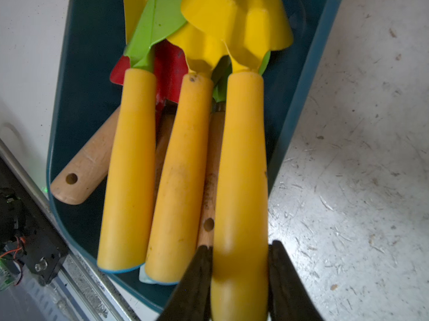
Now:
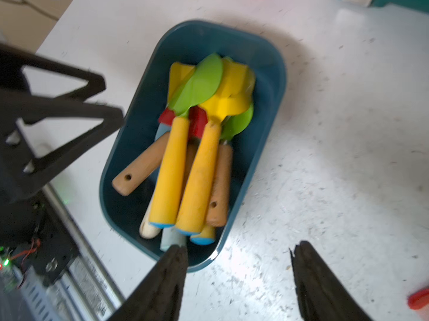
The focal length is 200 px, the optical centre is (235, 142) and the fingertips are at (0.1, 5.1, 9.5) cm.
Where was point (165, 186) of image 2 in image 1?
[118, 204]
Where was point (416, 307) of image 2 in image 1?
out of view
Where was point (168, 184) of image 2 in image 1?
[123, 200]
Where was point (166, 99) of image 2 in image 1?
[125, 36]
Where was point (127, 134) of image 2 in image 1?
[72, 105]
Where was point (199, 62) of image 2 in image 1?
out of view
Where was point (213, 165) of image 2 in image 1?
[201, 154]
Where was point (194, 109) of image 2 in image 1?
[164, 48]
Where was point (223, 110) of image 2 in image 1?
[215, 47]
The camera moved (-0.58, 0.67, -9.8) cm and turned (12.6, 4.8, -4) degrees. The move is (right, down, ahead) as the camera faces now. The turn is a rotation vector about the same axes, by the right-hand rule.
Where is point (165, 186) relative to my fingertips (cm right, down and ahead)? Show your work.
Same point in image 1: (118, 204)
Lens distortion: small
With the camera's turn undone = (118, 204) rotated by (-12.6, -4.8, 4) degrees = (74, 251)
Shift in x = 74 - 165 = -91 px
Pixels from centre = 74 - 235 = -161 px
Depth = (focal length · move right - pixels from centre · move ahead) / shift = (200 · (-0.58) - (-161) · (-9.8)) / (-91) = (-116 - 1577.8) / (-91) = -1693.8 / (-91) = 18.6 cm
Right of the camera ≈ -6.5 cm
Down from the camera ≈ 3.9 cm
From the fingertips = (right, down, depth) - fingertips = (-6.5, 3.9, 18.6) - (0.1, 5.1, 9.5) = (-6.6, -1.2, 9.1) cm
Between the fingers? no
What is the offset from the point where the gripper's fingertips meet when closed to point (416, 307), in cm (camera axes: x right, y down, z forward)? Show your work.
Same point in image 1: out of view, so can't triangulate
Estimated depth ≈ 19.2 cm
Right of the camera ≈ 17.4 cm
Down from the camera ≈ 14.9 cm
From the fingertips = (right, down, depth) - fingertips = (17.4, 14.9, 19.2) - (0.1, 5.1, 9.5) = (17.3, 9.8, 9.7) cm
Between the fingers? no
